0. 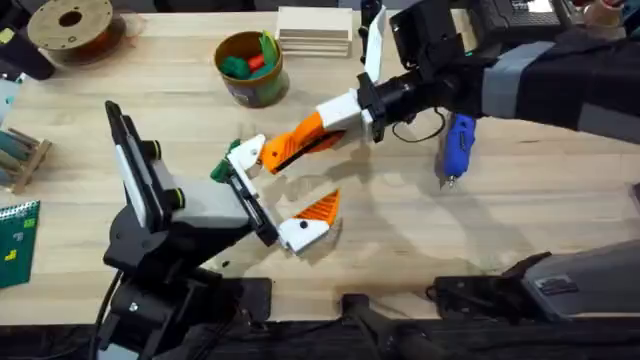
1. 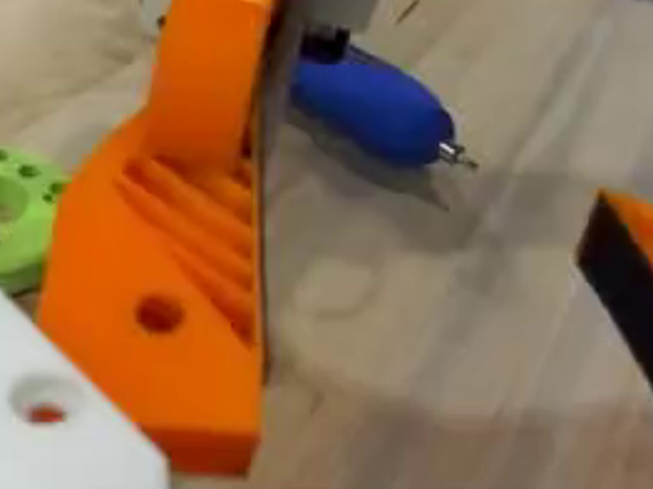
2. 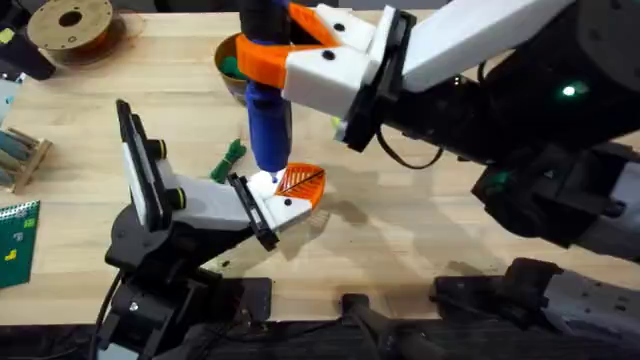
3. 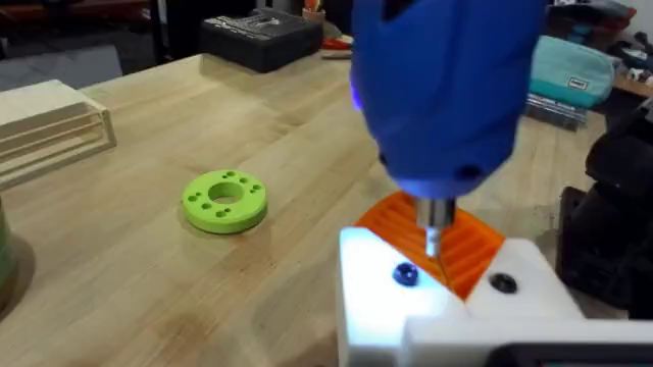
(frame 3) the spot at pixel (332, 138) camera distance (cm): 56
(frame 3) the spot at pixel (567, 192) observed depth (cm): 50
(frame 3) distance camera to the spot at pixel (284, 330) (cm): 31
